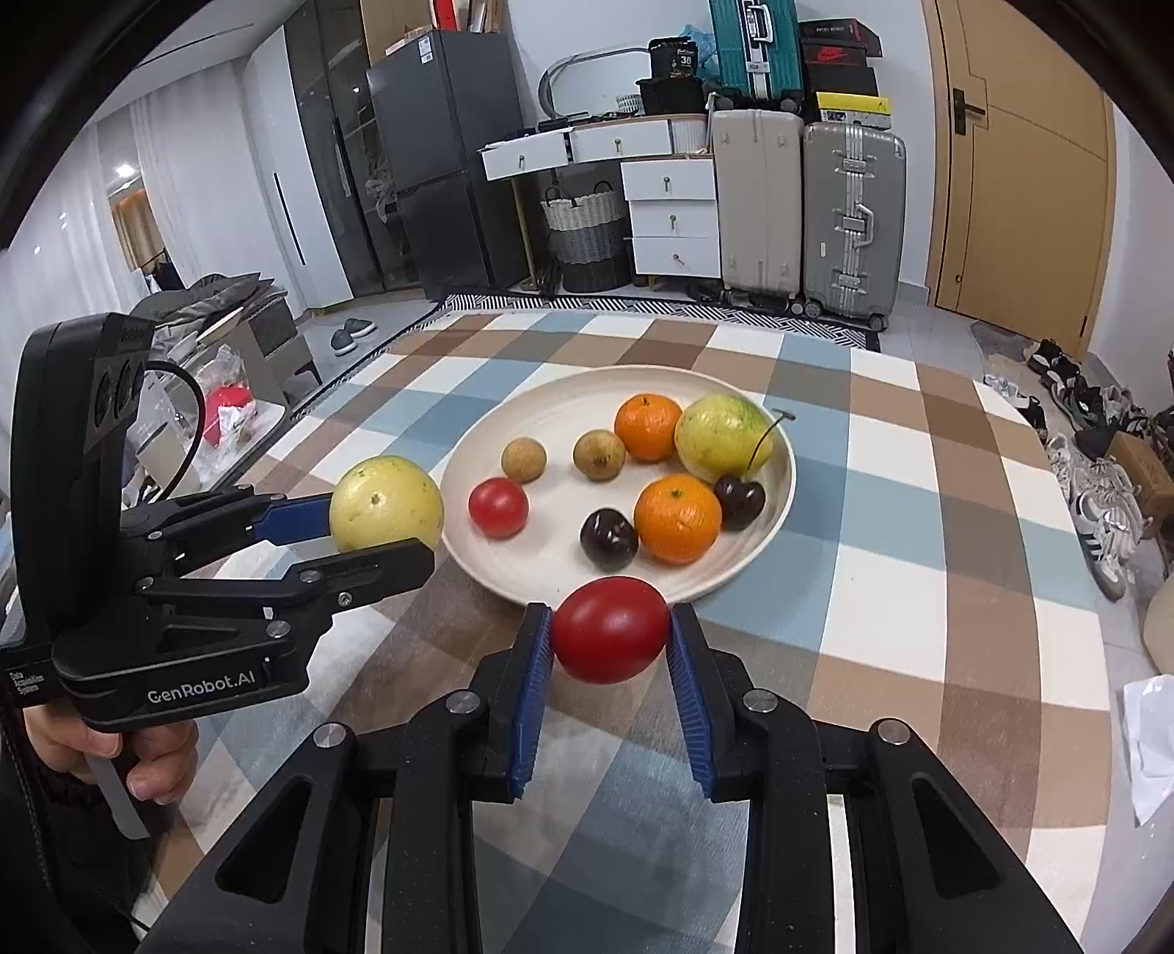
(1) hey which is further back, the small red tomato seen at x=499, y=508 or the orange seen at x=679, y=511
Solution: the small red tomato
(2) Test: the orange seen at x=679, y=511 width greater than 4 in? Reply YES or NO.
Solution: NO
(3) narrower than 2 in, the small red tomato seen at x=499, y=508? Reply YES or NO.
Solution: YES
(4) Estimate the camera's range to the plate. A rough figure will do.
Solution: roughly 10 in
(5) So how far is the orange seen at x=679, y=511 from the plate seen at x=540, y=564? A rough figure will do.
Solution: roughly 3 in
